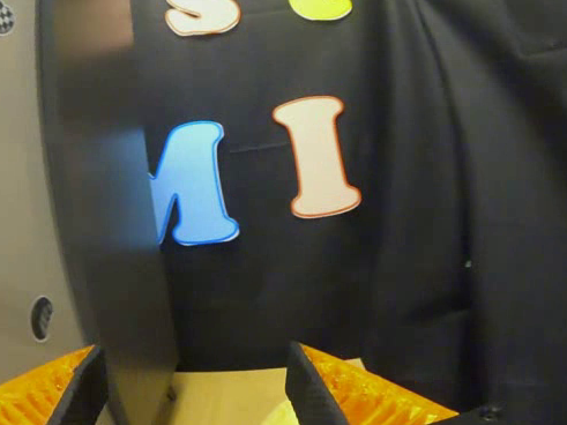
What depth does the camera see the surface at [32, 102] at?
About 26.9 cm.
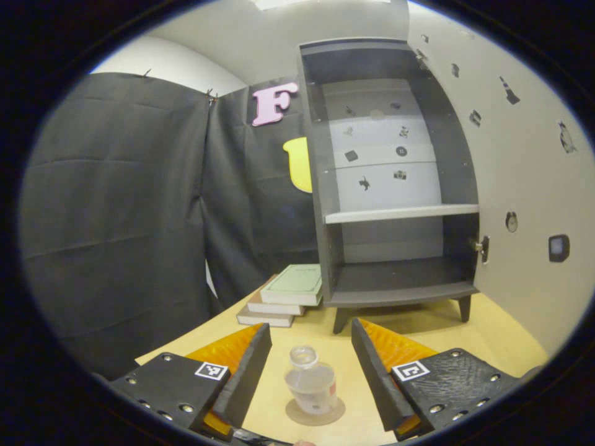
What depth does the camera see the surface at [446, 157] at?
About 44.8 cm.
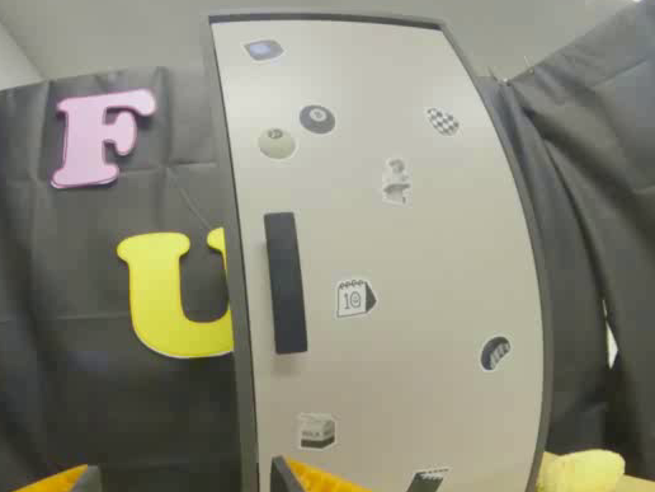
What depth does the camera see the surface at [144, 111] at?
About 103.3 cm.
